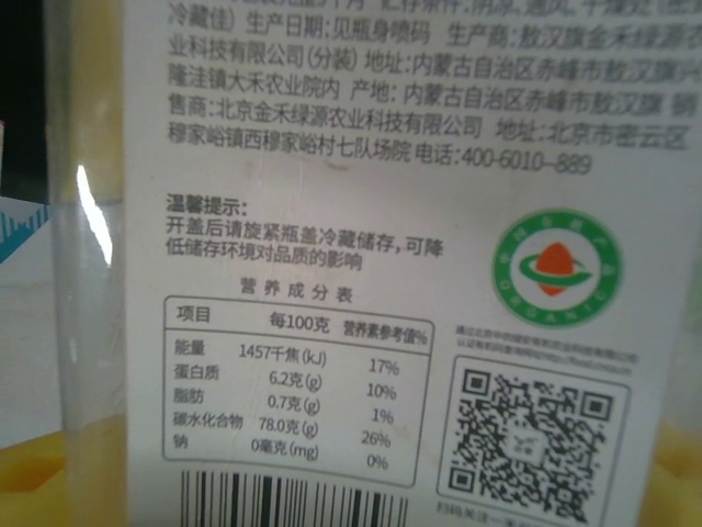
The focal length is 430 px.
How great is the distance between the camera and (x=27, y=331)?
451mm

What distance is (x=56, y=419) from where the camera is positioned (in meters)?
0.377

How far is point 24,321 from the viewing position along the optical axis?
0.459m

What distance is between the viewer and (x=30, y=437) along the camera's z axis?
37.6cm

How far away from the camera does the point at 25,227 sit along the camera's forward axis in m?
0.589
